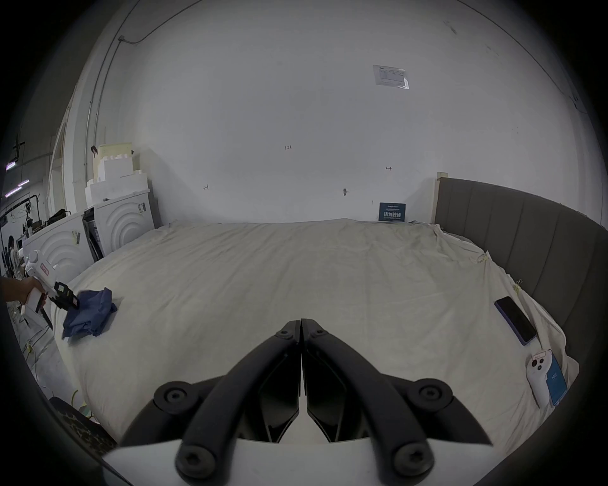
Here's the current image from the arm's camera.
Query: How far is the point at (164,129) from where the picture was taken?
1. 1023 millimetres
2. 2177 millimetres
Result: 1. 1023 millimetres
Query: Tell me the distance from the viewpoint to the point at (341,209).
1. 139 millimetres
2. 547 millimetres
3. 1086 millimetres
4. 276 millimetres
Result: 3. 1086 millimetres
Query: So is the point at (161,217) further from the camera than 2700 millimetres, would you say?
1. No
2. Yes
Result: 1. No
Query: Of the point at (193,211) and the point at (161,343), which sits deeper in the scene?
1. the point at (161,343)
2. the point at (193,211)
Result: 2. the point at (193,211)
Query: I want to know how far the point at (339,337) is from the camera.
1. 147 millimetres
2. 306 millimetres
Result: 2. 306 millimetres
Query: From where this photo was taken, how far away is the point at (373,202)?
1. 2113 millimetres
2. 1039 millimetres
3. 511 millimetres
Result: 2. 1039 millimetres
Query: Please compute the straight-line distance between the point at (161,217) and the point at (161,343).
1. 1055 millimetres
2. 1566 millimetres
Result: 2. 1566 millimetres
